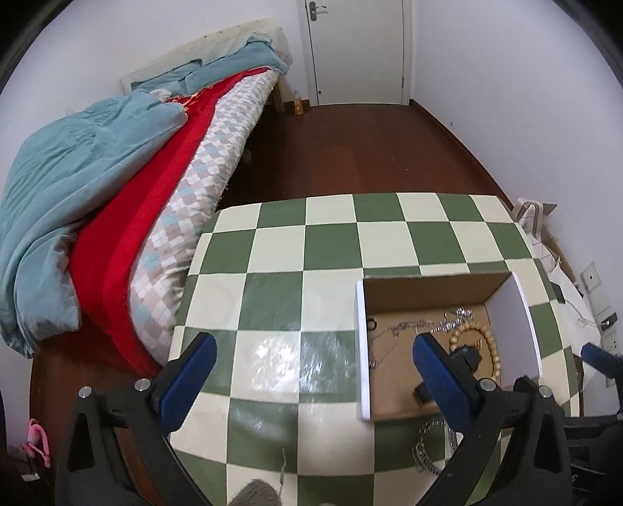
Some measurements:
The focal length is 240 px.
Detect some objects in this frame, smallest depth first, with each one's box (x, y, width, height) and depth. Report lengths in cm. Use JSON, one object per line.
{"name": "white cardboard box", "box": [355, 272, 187, 148], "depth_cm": 21.8}
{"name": "wooden bead bracelet", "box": [449, 322, 52, 60], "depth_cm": 22.1}
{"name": "silver chain necklace", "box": [369, 307, 105, 62], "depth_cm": 24.3}
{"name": "red blanket", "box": [69, 69, 197, 308], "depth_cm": 36.5}
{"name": "bed", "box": [41, 19, 250, 357], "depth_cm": 109.2}
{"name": "orange plastic bottle", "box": [294, 90, 10, 25], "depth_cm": 172.9}

